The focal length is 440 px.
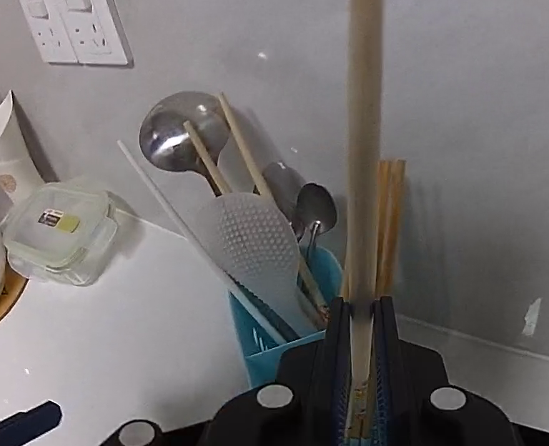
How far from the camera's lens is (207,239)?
0.29 meters

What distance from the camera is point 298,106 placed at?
28.7cm

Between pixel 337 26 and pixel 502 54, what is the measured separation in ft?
0.30

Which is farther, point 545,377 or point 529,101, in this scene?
point 545,377

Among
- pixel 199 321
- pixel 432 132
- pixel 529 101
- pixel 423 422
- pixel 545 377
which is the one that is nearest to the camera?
pixel 423 422

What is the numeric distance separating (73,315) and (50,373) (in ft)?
0.26

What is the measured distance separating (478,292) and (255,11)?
0.27 meters

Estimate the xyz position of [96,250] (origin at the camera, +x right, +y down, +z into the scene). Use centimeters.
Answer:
(-21.4, 3.4, 49.7)

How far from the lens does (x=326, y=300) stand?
326 mm

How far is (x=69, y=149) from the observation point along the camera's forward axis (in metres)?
0.57

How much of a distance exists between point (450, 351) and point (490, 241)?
143 mm

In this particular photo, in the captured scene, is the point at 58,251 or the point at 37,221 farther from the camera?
the point at 37,221

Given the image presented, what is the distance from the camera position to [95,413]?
1.334 feet

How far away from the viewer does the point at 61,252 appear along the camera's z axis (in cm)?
49.3

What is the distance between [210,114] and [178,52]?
0.07 m

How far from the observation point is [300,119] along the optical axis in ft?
0.96

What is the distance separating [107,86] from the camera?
0.40m

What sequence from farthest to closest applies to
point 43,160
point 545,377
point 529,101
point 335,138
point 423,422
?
point 43,160
point 545,377
point 335,138
point 529,101
point 423,422

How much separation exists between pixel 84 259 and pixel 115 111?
0.615ft

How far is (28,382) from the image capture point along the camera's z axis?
44.9 cm

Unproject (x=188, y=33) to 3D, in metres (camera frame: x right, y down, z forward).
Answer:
(-0.066, -0.133, 0.292)

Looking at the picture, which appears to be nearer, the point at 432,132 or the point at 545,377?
the point at 432,132

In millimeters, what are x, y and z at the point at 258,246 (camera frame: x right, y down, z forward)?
(-10, 15, 280)
